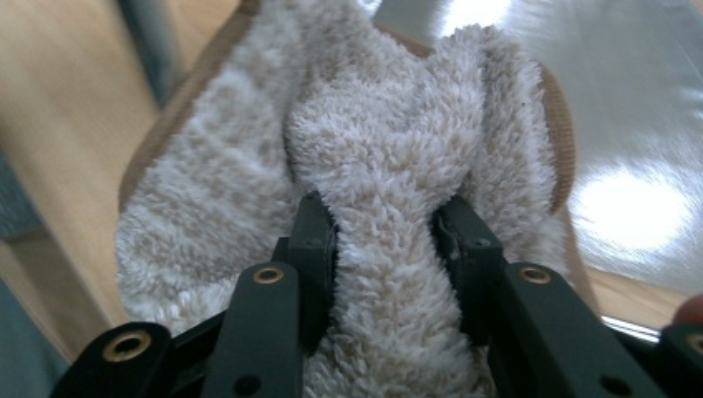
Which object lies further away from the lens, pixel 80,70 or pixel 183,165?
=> pixel 80,70
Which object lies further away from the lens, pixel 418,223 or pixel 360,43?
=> pixel 360,43
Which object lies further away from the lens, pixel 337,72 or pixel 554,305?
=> pixel 337,72
